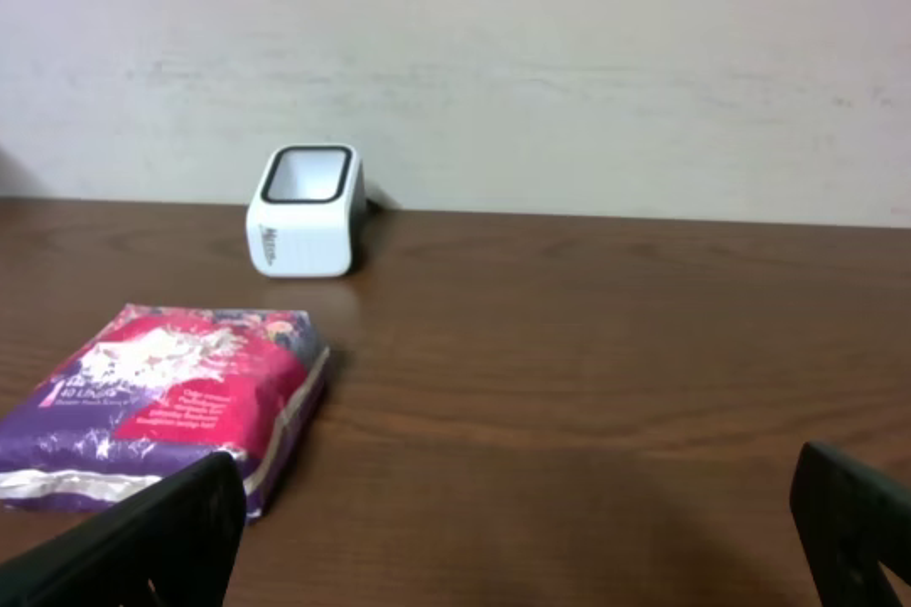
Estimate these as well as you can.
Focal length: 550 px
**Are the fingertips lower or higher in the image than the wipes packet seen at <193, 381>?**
lower

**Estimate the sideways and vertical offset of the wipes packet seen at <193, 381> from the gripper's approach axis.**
0.158 m left; 0.078 m down

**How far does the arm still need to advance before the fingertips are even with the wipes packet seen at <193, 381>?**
0.157 m

